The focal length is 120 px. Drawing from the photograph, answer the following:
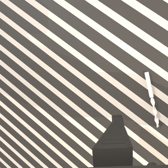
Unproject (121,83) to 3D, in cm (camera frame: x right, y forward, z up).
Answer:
(3.9, 11.9, 0.0)

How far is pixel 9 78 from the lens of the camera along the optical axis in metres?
0.180

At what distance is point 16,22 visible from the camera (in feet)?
0.526

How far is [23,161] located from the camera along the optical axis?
19.9 cm

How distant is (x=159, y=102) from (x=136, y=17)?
84 millimetres

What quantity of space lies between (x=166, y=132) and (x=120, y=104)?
53 millimetres

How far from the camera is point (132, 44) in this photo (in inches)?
4.29

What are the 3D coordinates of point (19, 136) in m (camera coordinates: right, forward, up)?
(-0.089, 0.192, -0.074)

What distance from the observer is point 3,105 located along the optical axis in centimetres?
19.4

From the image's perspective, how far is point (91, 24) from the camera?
12.2cm

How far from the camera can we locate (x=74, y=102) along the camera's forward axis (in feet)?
0.478

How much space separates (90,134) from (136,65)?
97 millimetres

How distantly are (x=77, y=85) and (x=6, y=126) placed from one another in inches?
5.26

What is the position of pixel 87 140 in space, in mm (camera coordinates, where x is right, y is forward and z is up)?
(6, 147, -69)

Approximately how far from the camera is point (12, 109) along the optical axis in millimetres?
188

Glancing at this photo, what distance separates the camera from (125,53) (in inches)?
4.44

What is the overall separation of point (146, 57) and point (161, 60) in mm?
14
